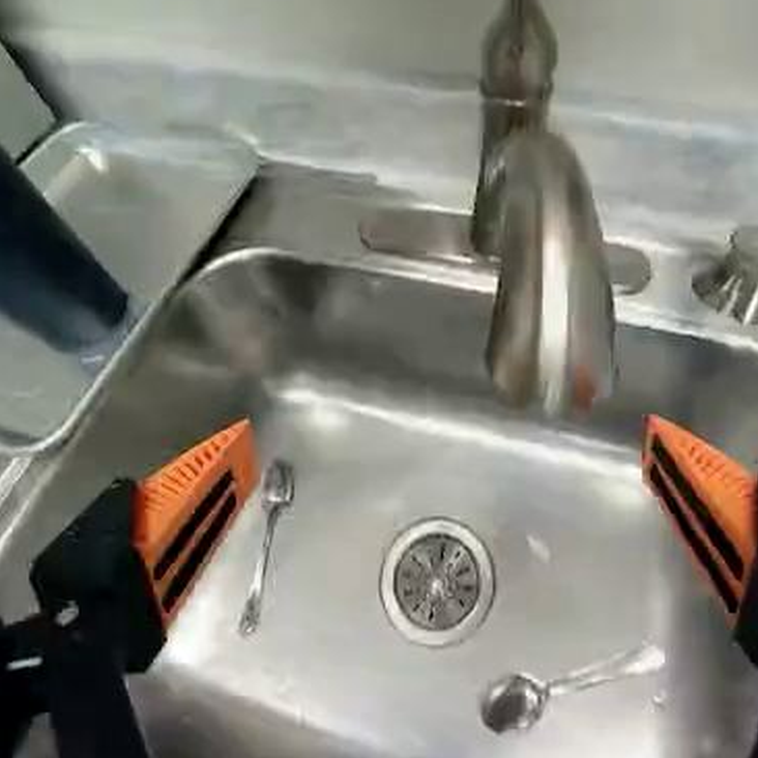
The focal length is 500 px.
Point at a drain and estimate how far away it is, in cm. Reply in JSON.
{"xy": [438, 578], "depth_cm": 48.9}
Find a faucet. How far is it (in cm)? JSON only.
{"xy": [535, 214], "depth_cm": 19.0}
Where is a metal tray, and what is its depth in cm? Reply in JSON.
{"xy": [148, 199], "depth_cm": 49.7}
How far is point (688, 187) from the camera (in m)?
0.434
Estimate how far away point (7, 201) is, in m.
0.304
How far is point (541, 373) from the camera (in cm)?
18.3
